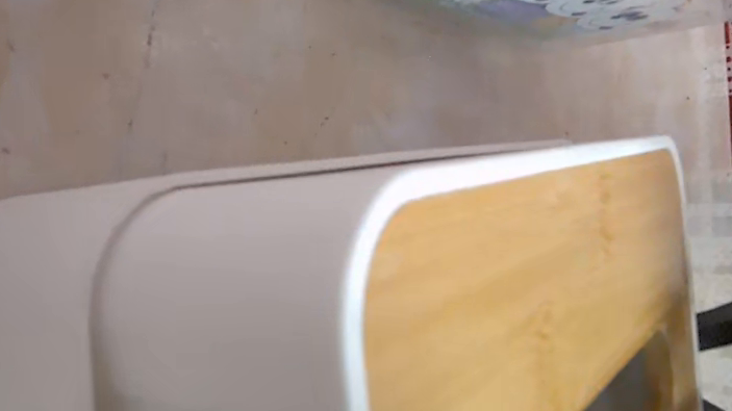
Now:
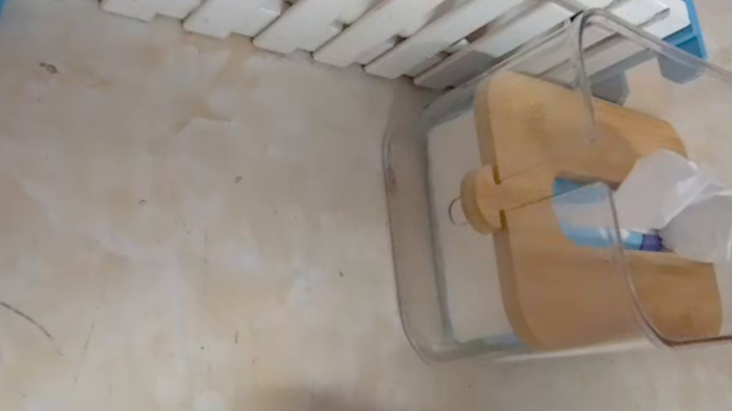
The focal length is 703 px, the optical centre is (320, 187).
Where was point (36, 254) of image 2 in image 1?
out of view
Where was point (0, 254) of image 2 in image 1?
out of view
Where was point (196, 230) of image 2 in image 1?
out of view
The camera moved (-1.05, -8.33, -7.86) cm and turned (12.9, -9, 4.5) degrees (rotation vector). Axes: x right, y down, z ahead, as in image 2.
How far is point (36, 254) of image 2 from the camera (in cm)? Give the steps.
In image 1: out of view, so can't triangulate
Estimated depth ≈ 21.8 cm
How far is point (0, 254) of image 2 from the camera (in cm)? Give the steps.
In image 1: out of view, so can't triangulate
Estimated depth ≈ 21.1 cm
